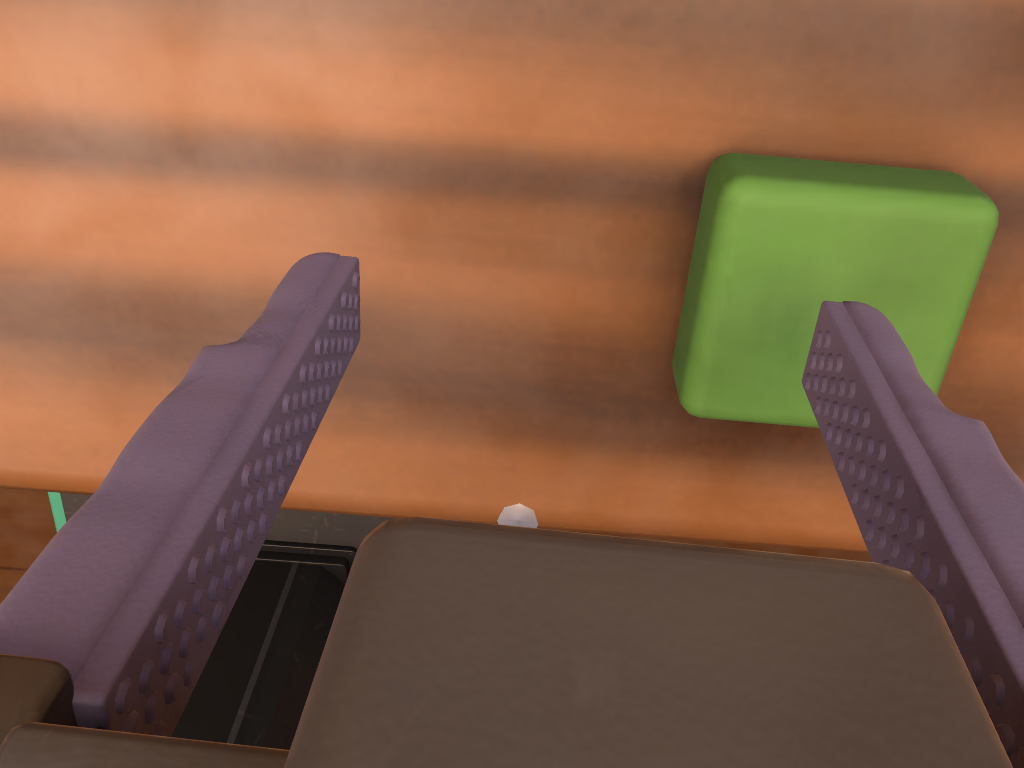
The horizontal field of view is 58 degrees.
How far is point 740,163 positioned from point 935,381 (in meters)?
0.062

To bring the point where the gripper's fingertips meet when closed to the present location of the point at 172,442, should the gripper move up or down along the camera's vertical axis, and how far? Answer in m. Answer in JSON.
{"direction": "down", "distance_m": 0.018}

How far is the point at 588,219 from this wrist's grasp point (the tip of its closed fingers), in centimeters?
4.6

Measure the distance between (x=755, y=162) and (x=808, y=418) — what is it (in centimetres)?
5.6

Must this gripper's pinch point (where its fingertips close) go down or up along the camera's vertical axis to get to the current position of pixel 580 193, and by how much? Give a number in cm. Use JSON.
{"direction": "up", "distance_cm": 3.0}

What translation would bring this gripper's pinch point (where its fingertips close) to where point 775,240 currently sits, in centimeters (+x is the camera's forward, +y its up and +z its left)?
(1.4, 1.6, -3.8)

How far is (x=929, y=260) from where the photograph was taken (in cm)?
18.2

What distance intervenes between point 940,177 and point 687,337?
59 mm

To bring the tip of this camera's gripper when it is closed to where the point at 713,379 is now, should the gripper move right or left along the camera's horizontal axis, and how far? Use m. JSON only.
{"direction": "right", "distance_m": 0.030}

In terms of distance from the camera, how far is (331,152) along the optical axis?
201mm

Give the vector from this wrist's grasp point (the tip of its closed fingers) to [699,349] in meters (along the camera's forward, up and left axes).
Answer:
(0.028, -0.004, -0.026)

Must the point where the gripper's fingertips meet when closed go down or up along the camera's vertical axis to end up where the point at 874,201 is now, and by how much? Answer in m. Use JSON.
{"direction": "up", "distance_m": 0.023}

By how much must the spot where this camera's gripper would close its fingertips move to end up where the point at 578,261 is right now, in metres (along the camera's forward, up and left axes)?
(0.043, 0.016, -0.002)

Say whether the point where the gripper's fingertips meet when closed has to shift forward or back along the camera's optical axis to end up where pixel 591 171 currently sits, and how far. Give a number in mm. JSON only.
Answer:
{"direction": "forward", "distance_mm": 33}

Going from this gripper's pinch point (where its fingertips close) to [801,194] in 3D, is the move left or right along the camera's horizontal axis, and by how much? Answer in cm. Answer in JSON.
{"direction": "right", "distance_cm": 4.2}

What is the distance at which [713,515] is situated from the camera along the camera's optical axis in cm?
24.5

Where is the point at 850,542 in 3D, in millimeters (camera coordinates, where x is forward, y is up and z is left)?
(249, -42, -91)

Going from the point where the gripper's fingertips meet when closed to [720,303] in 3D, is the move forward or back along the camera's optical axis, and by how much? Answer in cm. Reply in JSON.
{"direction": "forward", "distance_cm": 2.1}

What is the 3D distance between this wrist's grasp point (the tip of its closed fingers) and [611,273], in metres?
0.047

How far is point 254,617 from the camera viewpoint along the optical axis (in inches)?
33.38
